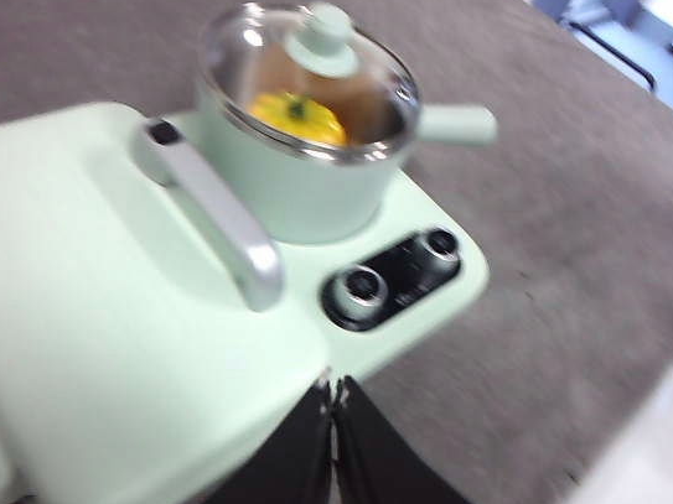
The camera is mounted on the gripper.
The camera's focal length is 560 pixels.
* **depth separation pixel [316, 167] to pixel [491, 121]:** 4.7 in
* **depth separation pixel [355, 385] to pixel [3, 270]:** 7.5 in
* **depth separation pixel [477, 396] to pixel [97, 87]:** 4.3 in
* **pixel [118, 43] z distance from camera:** 23.4 in
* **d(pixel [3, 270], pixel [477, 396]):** 13.0 in
